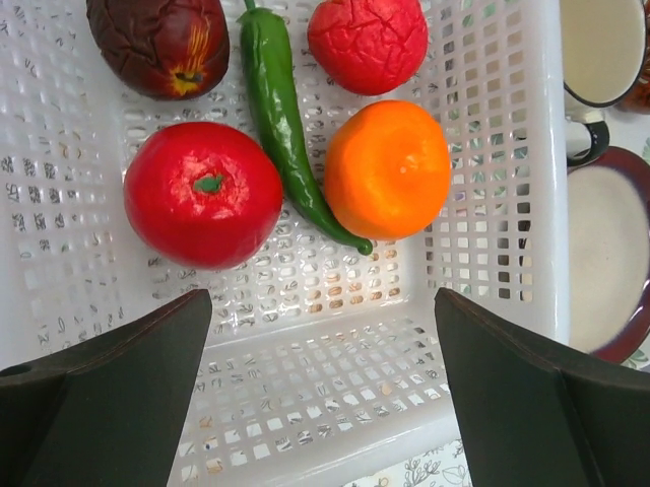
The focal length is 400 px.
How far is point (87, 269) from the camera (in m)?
0.19
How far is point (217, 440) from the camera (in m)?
0.19
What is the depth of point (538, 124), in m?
0.21
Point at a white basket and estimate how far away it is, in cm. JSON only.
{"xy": [321, 390], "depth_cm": 21.8}
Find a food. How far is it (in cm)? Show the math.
Position in the image: (204, 187)
Endpoints: (138, 151), (267, 236)
Apparent size = √((267 - 138)² + (236 - 151)²) = 154 px
Actual size ≈ 7.1 cm
Depth = focal length · actual size / apparent size = 400 · 7.1 / 154 = 18.4 cm
